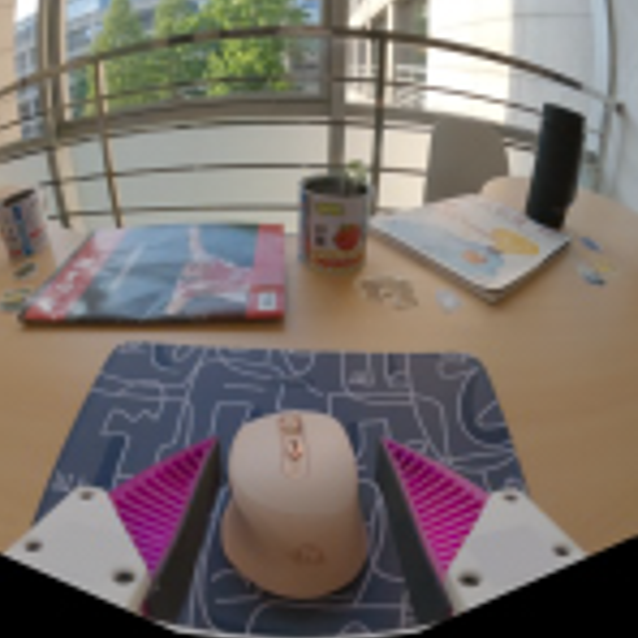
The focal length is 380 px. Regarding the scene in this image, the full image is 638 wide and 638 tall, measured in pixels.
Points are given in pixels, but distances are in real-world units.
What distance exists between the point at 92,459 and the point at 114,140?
1898 mm

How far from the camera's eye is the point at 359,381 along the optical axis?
275mm

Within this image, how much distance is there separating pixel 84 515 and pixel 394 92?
180.3cm

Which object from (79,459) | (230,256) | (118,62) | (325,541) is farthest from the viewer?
(118,62)

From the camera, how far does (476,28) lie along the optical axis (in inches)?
50.41

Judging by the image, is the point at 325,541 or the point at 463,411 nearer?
the point at 325,541

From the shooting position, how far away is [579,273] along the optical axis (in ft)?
1.420

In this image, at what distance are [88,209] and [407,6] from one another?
1995mm

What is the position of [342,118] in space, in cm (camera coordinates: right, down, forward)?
(11.7, -89.9, 153.0)

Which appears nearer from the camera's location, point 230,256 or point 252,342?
point 252,342

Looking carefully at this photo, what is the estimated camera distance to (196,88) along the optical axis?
57.18 inches

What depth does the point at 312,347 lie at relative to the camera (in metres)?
0.306

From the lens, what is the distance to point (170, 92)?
1451 mm

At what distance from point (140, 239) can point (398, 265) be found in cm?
32.4

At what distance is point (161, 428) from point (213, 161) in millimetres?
1706

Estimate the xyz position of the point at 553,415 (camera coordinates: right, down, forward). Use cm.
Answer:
(18.7, 7.8, 24.8)

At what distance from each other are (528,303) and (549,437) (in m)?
0.179

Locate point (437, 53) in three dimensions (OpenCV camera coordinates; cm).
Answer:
(55.9, -118.7, 133.0)

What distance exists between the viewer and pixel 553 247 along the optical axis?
46.4 cm

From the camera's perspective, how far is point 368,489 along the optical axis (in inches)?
8.10

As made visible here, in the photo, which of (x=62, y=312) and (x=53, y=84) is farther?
(x=53, y=84)

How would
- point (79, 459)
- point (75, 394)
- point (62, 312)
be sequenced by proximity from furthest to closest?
point (62, 312) → point (75, 394) → point (79, 459)

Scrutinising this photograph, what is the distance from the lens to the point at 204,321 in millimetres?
326
